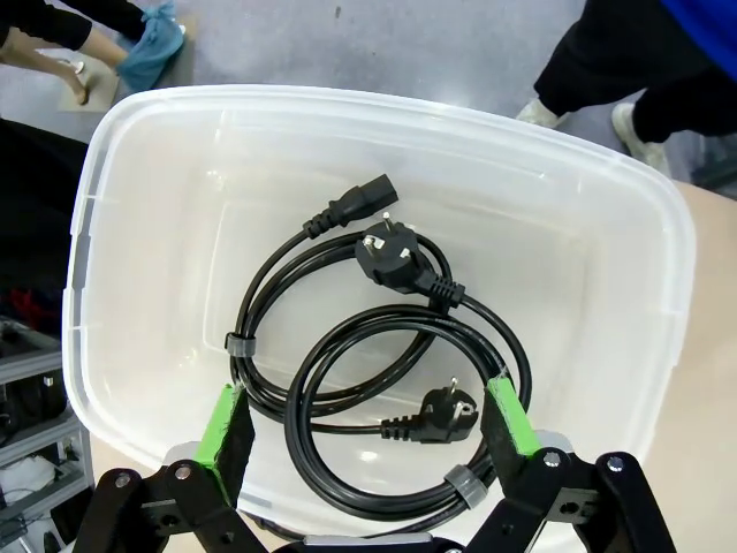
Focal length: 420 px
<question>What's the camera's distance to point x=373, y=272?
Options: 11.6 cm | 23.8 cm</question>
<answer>23.8 cm</answer>
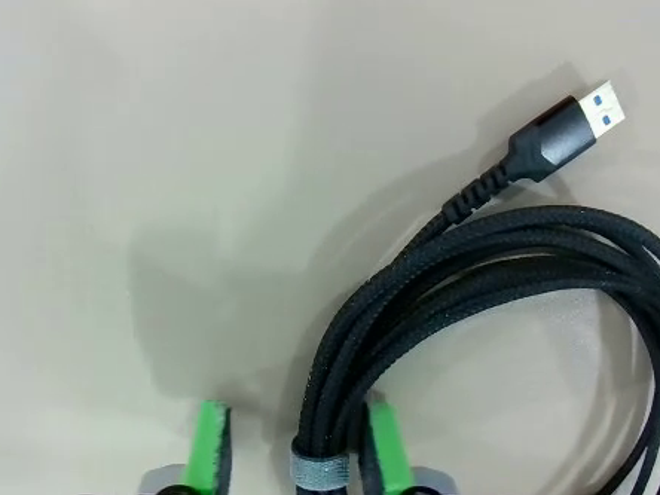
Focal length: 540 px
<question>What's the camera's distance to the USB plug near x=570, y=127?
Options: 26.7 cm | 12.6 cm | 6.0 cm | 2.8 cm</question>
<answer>12.6 cm</answer>
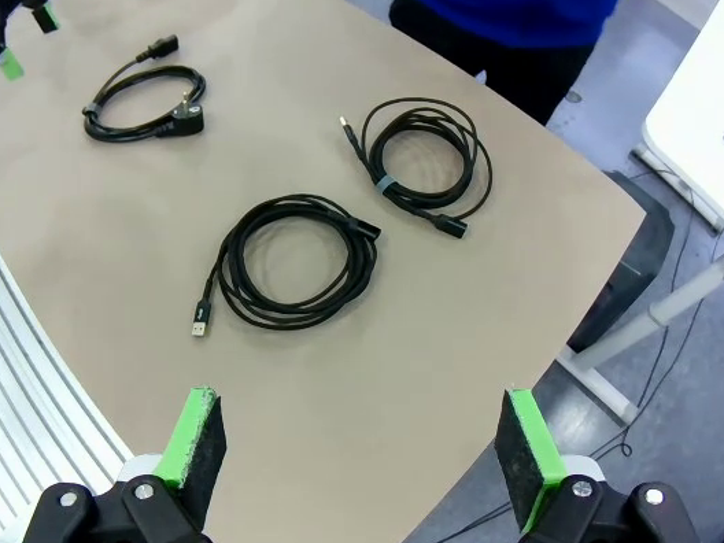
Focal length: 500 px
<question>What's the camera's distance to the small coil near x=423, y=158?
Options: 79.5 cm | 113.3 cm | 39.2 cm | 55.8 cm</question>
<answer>55.8 cm</answer>
